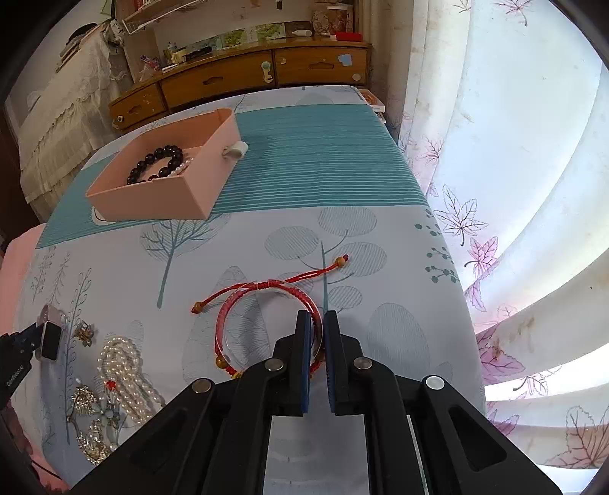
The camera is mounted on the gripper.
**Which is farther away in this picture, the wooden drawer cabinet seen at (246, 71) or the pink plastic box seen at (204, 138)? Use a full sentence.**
Of the two, the wooden drawer cabinet seen at (246, 71) and the pink plastic box seen at (204, 138), the farther is the wooden drawer cabinet.

